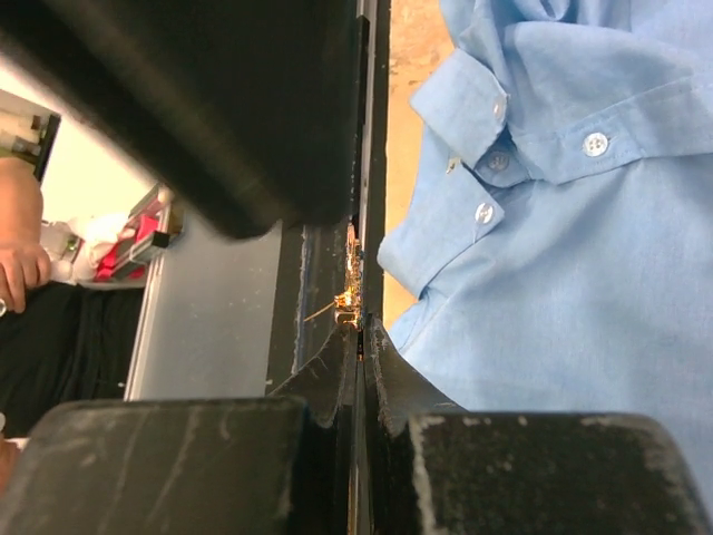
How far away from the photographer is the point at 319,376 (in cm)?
9.3

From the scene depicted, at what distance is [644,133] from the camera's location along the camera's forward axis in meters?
0.194

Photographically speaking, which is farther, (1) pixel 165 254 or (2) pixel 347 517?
(1) pixel 165 254

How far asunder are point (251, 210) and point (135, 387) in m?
0.744

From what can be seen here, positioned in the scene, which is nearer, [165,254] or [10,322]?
[165,254]

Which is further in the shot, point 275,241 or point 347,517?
point 275,241

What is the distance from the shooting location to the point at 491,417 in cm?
3.3

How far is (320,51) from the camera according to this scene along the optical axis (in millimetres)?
63

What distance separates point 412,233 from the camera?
277 millimetres

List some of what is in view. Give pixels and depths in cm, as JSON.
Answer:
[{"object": "dark rail", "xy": [323, 256], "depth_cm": 41.0}]

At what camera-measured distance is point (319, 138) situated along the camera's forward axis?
64 millimetres

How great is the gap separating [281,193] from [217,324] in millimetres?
509

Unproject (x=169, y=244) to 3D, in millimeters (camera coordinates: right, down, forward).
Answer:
(-343, -52, 766)

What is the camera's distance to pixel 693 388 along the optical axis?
0.179 metres

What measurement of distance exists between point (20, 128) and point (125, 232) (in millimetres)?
1709

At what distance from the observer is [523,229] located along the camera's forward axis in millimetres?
233

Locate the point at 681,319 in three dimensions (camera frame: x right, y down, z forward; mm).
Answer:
(136, 19, 187)
